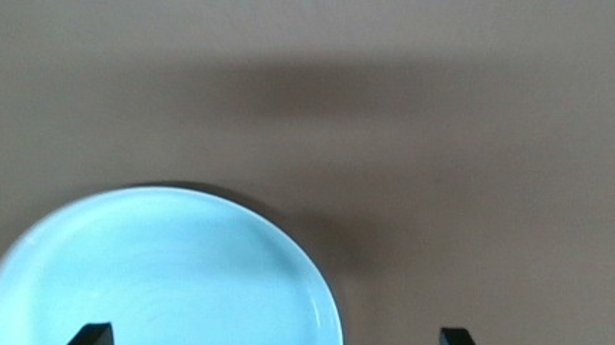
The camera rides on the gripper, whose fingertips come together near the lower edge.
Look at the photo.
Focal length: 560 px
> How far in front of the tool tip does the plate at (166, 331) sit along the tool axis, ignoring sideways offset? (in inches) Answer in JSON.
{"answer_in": 5.2}
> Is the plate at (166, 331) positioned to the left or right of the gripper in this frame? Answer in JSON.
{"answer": "left"}
